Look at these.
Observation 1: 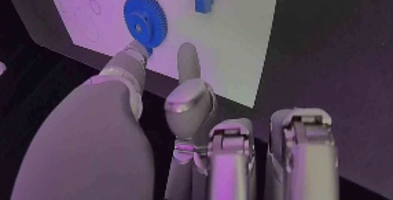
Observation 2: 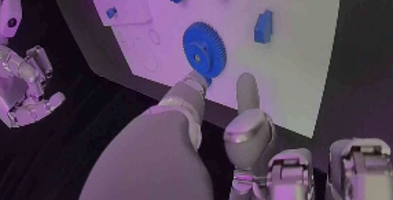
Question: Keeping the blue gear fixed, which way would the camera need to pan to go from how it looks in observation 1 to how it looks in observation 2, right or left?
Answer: left

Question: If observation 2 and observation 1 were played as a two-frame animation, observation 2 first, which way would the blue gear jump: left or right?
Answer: left

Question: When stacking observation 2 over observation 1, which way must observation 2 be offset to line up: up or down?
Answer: up

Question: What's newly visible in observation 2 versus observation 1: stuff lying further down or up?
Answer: up

